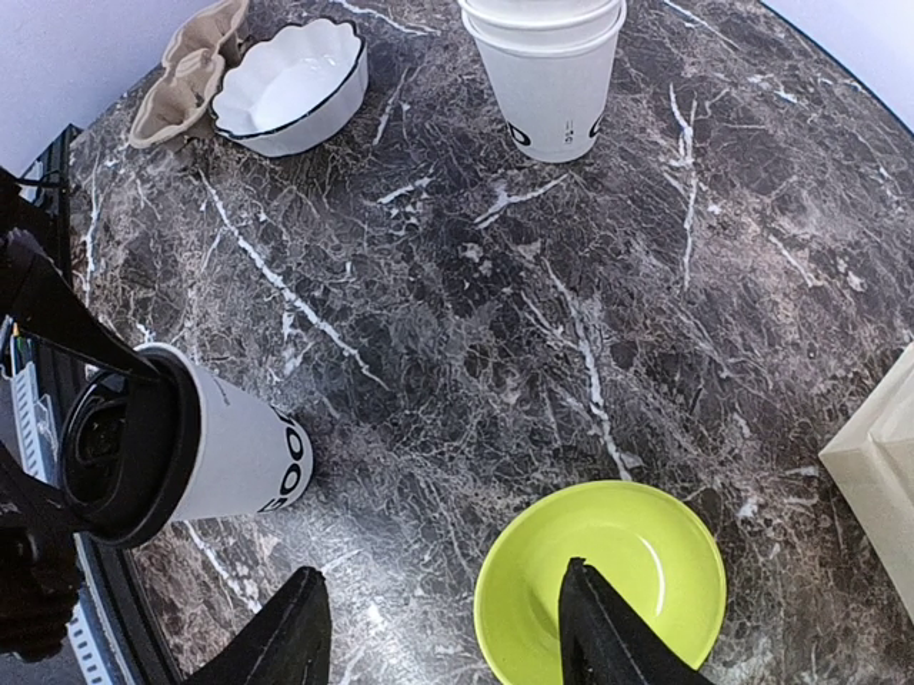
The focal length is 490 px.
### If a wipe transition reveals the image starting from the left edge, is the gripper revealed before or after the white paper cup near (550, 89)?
before

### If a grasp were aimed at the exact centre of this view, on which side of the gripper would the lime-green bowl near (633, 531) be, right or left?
right

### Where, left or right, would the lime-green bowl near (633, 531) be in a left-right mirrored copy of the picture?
left

